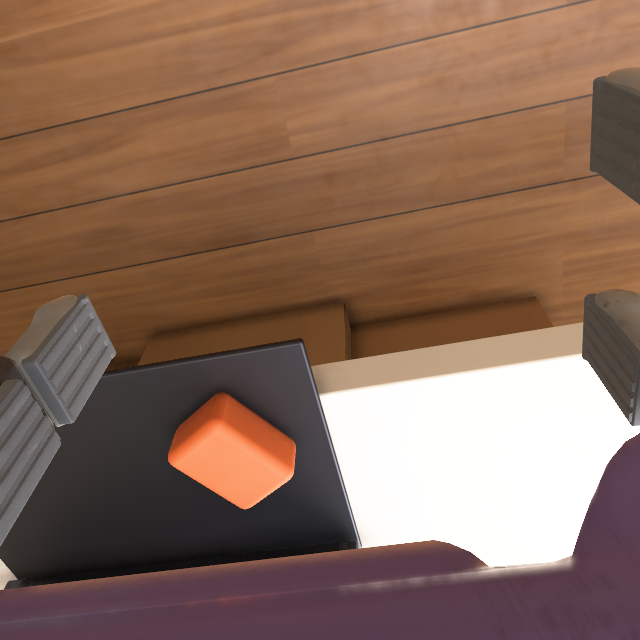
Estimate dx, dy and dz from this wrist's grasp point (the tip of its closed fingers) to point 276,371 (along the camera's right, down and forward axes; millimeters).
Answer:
(-26, 38, 158)

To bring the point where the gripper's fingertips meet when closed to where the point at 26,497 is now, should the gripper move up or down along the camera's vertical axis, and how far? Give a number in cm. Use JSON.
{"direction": "down", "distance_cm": 4.7}

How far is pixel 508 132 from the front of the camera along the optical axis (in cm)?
95.5

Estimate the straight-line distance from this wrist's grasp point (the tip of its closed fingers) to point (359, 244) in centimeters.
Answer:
94.0

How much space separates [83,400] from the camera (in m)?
0.140

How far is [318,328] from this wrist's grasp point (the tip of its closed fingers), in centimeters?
93.2

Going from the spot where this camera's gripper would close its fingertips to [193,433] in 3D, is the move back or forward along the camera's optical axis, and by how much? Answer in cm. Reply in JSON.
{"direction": "forward", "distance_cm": 15.0}

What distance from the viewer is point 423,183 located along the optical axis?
1006 mm

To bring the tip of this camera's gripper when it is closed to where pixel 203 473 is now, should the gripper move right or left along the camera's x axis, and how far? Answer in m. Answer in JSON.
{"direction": "left", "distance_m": 0.067}

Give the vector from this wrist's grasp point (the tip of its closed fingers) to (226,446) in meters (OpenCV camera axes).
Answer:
(-0.052, 0.077, 0.148)

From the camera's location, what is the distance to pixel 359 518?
1.229 ft

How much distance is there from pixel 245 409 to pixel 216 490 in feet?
0.160

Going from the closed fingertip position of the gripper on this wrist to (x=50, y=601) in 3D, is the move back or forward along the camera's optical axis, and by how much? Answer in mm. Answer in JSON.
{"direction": "back", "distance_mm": 103}

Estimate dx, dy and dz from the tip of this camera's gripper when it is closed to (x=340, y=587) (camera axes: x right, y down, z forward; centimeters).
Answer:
(-0.1, 2.7, -11.2)

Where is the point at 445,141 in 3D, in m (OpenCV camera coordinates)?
(0.217, -0.308, 0.965)

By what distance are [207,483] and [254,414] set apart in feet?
0.150

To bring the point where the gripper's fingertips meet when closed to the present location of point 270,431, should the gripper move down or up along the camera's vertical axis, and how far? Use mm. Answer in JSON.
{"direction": "down", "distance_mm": 73}

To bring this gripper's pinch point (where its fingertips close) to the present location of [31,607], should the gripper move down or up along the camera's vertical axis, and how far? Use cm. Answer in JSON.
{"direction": "down", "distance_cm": 3.3}

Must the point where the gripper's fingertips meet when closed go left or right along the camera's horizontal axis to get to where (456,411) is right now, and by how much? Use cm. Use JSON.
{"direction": "right", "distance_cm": 7.6}

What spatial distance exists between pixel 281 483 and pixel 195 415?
61mm
